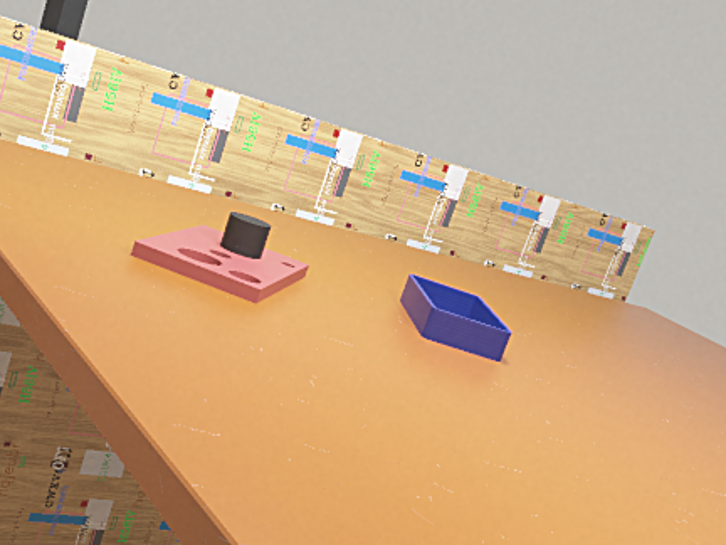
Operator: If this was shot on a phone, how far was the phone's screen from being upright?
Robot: 9°.
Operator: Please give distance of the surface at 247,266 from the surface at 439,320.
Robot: 8.1 inches.
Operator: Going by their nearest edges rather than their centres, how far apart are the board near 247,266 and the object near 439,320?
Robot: 4.7 inches.
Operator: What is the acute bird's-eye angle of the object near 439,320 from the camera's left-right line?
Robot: 83°.
